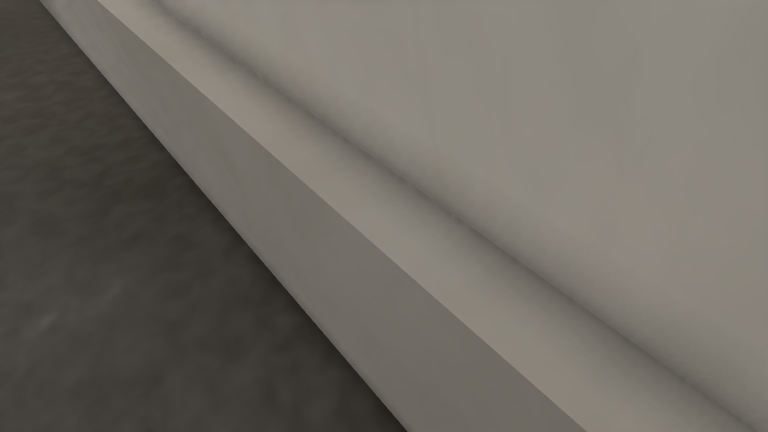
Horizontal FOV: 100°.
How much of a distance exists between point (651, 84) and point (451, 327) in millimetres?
148

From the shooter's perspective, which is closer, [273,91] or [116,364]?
[273,91]

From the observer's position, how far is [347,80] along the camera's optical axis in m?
0.24

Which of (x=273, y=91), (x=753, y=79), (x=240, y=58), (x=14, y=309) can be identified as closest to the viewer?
(x=753, y=79)

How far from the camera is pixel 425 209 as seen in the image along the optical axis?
0.770ft

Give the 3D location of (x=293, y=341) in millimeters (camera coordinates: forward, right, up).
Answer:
(511, -142, -197)

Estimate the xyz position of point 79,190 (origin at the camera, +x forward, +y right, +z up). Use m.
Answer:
(0.692, -0.648, 0.054)

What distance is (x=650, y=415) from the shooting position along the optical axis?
0.15m

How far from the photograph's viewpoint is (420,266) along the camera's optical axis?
7.99 inches

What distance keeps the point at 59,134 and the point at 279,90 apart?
85.1cm

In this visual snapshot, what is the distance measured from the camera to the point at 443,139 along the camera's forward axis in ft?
0.67

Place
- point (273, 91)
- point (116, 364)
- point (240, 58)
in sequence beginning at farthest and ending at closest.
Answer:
1. point (116, 364)
2. point (240, 58)
3. point (273, 91)

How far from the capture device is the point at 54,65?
1.03 metres

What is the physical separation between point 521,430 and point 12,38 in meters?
1.82

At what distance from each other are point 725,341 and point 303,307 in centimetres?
49.2

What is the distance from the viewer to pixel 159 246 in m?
0.61

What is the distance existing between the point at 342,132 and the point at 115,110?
37.19 inches

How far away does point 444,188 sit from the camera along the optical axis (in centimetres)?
22.6

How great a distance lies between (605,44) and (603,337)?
0.487ft

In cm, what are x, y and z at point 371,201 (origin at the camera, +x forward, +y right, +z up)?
(23.7, -0.9, 1.1)

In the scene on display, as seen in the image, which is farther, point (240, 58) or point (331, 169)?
point (240, 58)

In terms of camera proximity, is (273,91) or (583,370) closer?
(583,370)

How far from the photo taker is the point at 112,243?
0.61 m
